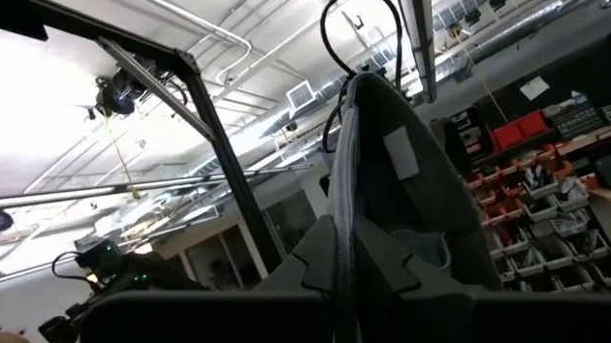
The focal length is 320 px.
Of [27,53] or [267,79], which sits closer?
[27,53]

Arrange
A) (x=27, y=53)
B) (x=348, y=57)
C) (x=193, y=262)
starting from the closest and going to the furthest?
(x=27, y=53) → (x=348, y=57) → (x=193, y=262)

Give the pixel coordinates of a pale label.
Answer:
[401, 152]

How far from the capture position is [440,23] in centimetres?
382.6

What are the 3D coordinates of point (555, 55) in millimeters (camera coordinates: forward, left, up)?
(3938, -3212, 1491)

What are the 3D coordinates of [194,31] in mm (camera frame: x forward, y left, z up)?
(2585, 924, 1165)

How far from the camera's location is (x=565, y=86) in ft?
12.483

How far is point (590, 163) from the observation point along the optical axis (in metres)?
1.730

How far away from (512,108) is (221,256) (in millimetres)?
4867

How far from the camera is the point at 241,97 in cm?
383.1

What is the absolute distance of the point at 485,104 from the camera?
4300 millimetres

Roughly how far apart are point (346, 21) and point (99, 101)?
2.508m

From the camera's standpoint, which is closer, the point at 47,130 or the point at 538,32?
the point at 47,130

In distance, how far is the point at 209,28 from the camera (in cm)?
252.5

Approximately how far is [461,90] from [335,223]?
5.111 metres

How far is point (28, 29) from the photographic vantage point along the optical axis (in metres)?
0.503

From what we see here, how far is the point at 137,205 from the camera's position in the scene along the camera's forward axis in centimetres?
466.3

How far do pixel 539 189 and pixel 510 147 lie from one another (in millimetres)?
290
